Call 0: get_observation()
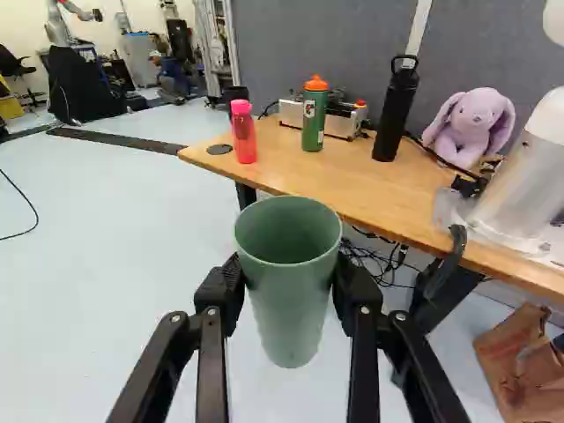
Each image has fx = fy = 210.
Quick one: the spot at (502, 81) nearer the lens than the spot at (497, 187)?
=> no
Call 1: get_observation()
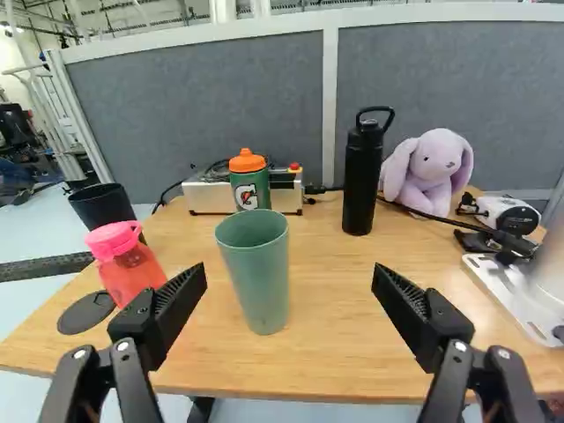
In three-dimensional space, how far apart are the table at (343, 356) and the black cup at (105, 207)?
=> 0.465 metres
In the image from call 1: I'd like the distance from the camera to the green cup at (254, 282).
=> 0.240 metres
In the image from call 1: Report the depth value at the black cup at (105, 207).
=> 0.379 metres
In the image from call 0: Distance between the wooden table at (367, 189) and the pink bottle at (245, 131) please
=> 0.370 metres
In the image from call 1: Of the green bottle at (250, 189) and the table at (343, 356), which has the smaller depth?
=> the table
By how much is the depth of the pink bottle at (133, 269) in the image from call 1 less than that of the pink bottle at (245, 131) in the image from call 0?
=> 0.328 metres
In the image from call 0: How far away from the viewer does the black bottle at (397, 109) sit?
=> 0.559 metres
